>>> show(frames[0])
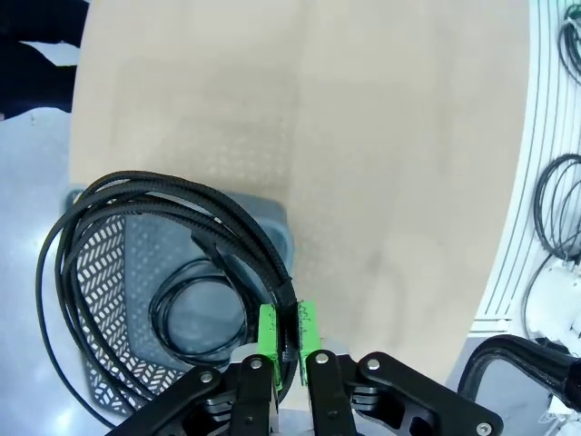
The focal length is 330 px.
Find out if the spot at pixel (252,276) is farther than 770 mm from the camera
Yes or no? No.
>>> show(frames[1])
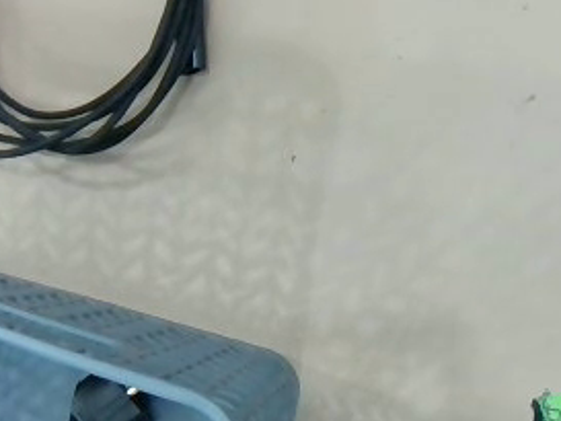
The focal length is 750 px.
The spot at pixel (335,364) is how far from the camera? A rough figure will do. About 352 mm.
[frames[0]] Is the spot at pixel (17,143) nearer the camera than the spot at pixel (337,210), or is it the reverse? The spot at pixel (337,210).
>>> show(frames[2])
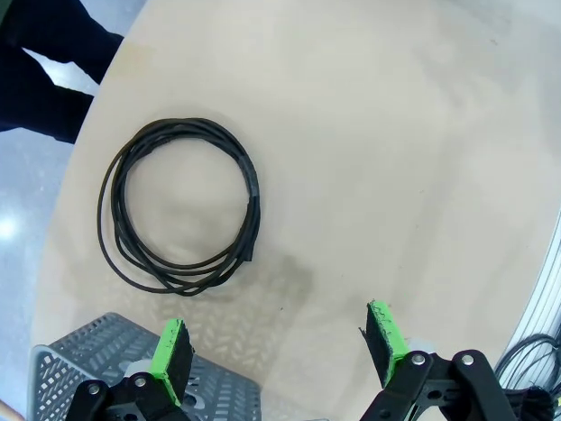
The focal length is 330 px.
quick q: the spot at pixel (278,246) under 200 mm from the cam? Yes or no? No.
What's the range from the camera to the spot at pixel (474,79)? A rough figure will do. About 319 mm.
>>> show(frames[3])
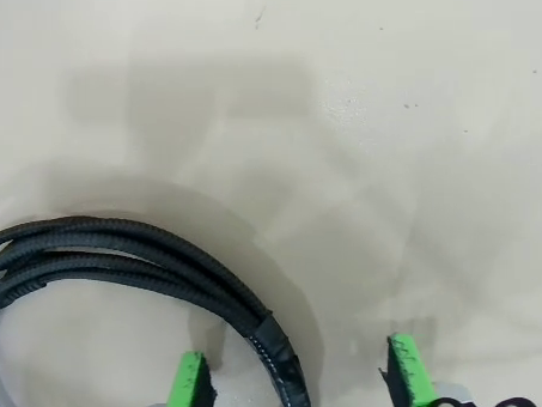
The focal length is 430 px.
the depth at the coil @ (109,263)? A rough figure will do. About 130 mm.
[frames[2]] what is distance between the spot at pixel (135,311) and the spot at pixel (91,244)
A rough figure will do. About 89 mm.
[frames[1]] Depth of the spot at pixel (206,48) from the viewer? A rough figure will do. About 366 mm.
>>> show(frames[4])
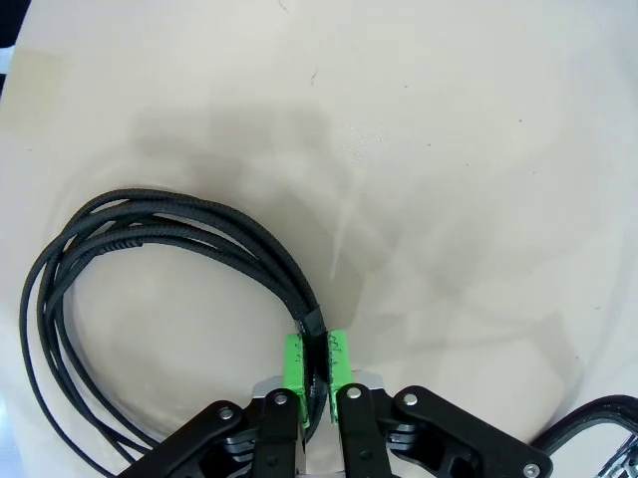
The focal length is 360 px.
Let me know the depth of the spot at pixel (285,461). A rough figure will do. About 74 mm.
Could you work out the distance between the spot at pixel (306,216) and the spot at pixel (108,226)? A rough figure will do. About 90 mm.
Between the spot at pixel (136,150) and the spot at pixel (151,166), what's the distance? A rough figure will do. About 10 mm.
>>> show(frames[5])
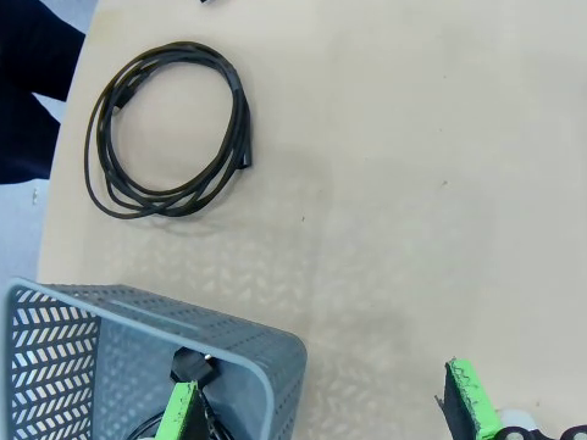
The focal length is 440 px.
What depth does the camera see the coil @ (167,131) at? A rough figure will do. About 394 mm.
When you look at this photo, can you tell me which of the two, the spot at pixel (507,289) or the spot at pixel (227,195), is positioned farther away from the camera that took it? The spot at pixel (227,195).
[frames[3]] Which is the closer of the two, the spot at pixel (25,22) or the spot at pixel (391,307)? The spot at pixel (25,22).
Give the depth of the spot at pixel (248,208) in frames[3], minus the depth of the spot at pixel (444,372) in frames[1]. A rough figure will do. -200 mm.
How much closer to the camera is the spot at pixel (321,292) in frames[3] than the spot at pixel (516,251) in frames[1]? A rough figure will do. 184 mm.
